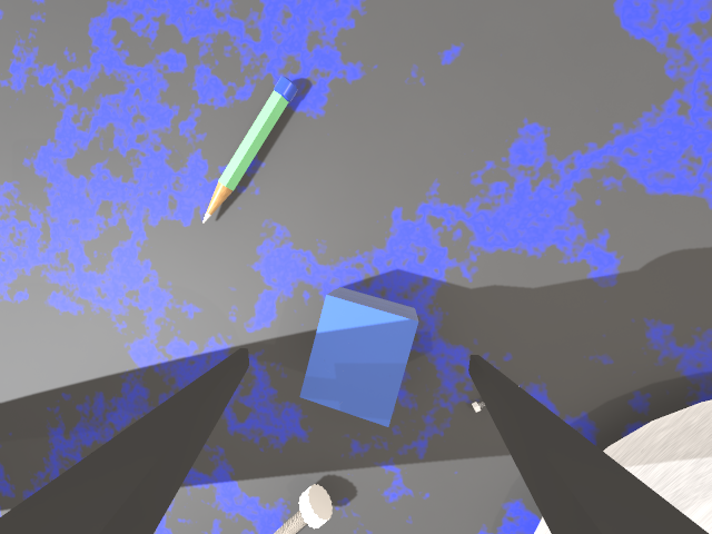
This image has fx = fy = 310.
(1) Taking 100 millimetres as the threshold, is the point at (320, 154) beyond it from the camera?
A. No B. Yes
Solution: B
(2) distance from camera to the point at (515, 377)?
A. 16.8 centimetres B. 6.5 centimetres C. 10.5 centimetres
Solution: A
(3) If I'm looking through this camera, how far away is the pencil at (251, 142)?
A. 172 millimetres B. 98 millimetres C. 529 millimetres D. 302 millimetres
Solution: A
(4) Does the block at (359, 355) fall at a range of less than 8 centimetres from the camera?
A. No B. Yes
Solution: A
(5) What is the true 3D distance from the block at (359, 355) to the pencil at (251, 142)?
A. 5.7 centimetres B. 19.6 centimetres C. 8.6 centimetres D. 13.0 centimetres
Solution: D
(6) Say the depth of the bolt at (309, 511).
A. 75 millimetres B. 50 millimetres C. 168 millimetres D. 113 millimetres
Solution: C
